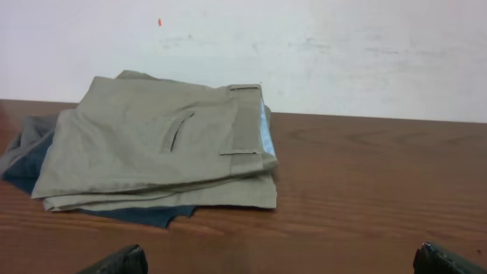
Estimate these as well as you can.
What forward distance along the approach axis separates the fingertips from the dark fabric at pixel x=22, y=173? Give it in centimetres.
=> 24.3 cm
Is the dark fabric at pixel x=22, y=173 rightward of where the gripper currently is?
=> no
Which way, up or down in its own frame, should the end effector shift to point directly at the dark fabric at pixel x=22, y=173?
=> down
